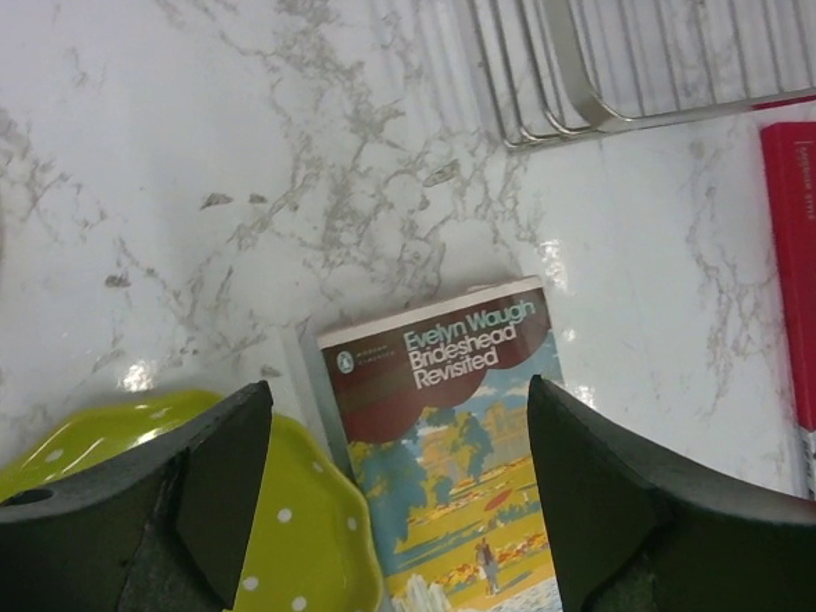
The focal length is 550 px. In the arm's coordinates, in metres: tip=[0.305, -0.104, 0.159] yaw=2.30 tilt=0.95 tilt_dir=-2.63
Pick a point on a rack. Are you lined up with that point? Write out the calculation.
Rack: at (579, 64)
Spot straight below the gripper: (324, 374)
Gap right in the picture ≈ 0.086 m
Gap up in the picture ≈ 0.125 m
Picture right, in the arm's axes = (cos(yaw), sin(yaw)) = (cos(2.30), sin(2.30)) = (-0.666, 0.746)
Picture up, in the arm's axes = (-sin(yaw), cos(yaw)) = (-0.746, -0.666)
Move = gap right × picture right + gap up × picture up = 0.086 × (-0.666, 0.746) + 0.125 × (-0.746, -0.666) = (-0.151, -0.019) m
New position = tip + move = (0.305, -0.104) + (-0.151, -0.019) = (0.154, -0.123) m
Distance to move = √((-0.151)² + (-0.019)²) = 0.152 m
Lined up (within 0.02 m)? 0.152 ≥ 0.02, so no
